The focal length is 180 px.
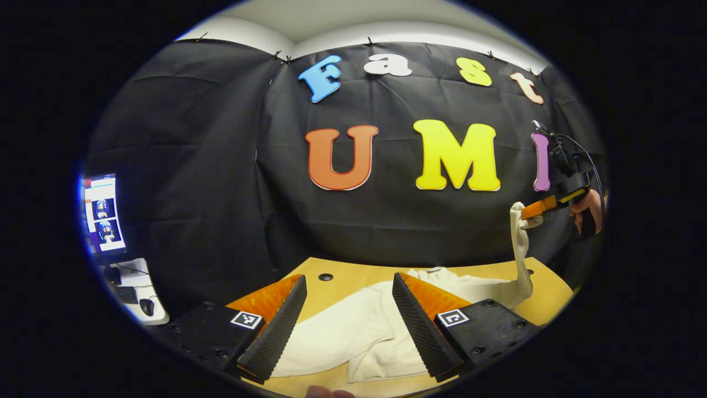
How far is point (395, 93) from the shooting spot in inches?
23.44

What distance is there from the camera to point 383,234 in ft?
2.196

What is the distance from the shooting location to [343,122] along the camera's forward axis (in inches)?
26.40

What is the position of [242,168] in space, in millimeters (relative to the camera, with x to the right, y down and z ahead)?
(-498, -179, 674)

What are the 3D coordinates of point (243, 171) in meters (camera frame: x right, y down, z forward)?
(-0.492, -0.165, 0.682)

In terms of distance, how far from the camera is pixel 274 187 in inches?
29.43

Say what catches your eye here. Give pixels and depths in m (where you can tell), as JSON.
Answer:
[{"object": "monitor", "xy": [102, 213]}, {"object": "wooden desk", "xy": [353, 276], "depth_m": 0.556}]

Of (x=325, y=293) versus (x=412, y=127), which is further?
(x=412, y=127)

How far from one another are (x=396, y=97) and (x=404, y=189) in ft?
1.464

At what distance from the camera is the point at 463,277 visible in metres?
0.474

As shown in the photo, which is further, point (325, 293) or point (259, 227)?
point (259, 227)

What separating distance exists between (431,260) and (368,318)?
0.416m

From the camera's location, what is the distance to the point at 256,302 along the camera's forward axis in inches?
3.26

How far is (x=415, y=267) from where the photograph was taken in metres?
0.648

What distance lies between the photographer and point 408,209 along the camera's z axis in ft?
2.081

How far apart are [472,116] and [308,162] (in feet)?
2.425

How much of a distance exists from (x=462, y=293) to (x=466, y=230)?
11.28 inches

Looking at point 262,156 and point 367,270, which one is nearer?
point 367,270
